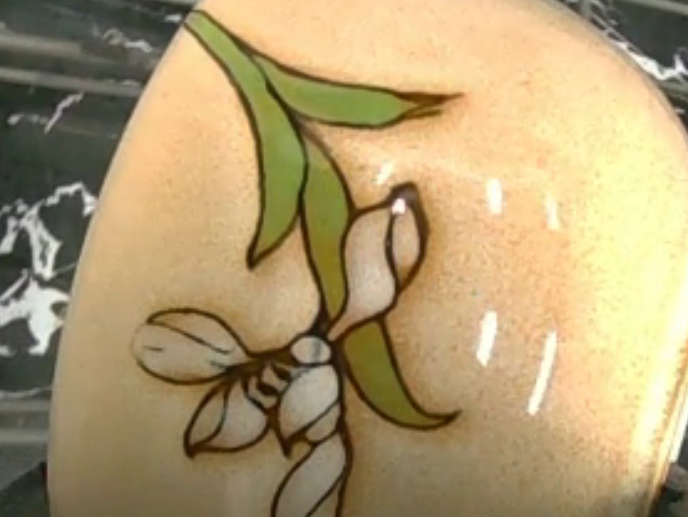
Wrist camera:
Operator: In this picture, how far from the camera is the point at column 542, row 187?
Robot: 117 millimeters
Operator: What distance is the point at column 257, row 95 from the camera at?
Robot: 117 millimeters
Operator: How far is the point at column 257, row 95 to the point at column 542, row 187?
Robot: 32 millimeters
Operator: Tell me how far into the scene the point at column 510, row 326 sits, measured from the camera.
Robot: 114 millimeters
Operator: What distance is there between the point at column 480, row 88 and the point at column 510, row 326?
Robot: 27 millimeters
